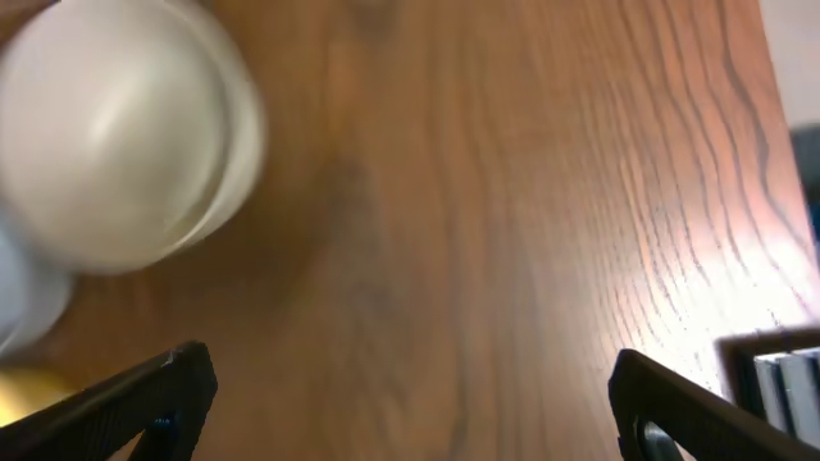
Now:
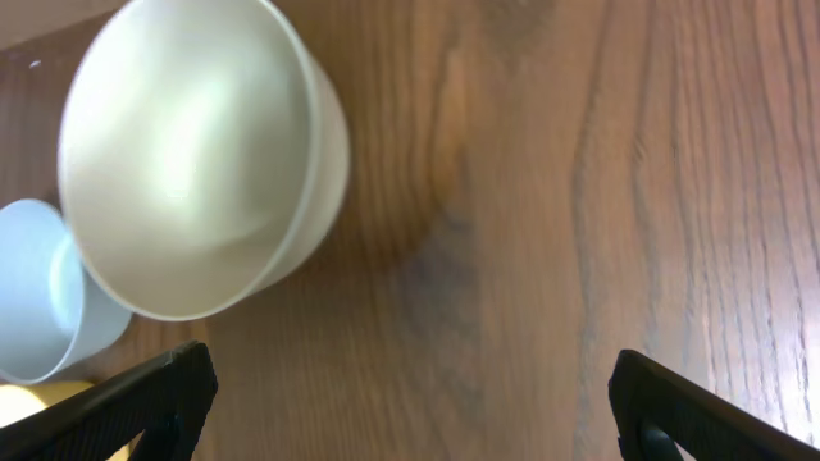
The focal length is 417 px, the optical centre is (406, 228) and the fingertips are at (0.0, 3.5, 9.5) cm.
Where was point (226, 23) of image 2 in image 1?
[138, 26]
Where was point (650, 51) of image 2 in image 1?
[464, 37]
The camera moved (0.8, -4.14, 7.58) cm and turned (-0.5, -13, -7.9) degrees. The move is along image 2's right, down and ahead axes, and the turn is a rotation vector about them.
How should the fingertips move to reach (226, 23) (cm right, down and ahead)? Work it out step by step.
Match in image 1: (138, 26)
Lens distortion: small
Corrected for the turn = (138, 26) rotated by (0.5, 13, 7.9) degrees = (282, 17)
Disparity in x = 282 - 226 = 56 px
Pixels from centre = 282 - 406 = -124 px
Depth = (focal length * move right - pixels from centre * move ahead) / disparity = (417 * 0.8 - (-124) * 7.58) / 56 = (333.6 - (-939.92)) / 56 = 1273.52 / 56 = 22.7 cm
Right of the camera ≈ -9.9 cm
Down from the camera ≈ -11.3 cm
Offset = (right, down, depth) - fingertips = (-9.9, -11.3, 22.7) - (0.0, 3.5, 9.5) = (-9.9, -14.8, 13.2) cm
If I closed now, would that point be between the fingertips? no
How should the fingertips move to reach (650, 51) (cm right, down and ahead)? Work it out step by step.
Match in image 1: (464, 37)
Lens distortion: small
Corrected for the turn = (464, 37) rotated by (0.5, 13, 7.9) degrees = (594, 37)
Disparity in x = 594 - 650 = -56 px
Pixels from centre = 594 - 406 = 188 px
Depth = (focal length * move right - pixels from centre * move ahead) / disparity = (417 * 0.8 - 188 * 7.58) / (-56) = (333.6 - 1425.04) / (-56) = -1091.44 / (-56) = 19.5 cm
Right of the camera ≈ 11.5 cm
Down from the camera ≈ -8.4 cm
Offset = (right, down, depth) - fingertips = (11.5, -8.4, 19.5) - (0.0, 3.5, 9.5) = (11.5, -11.9, 10.0) cm
If I closed now, would that point be between the fingertips? no
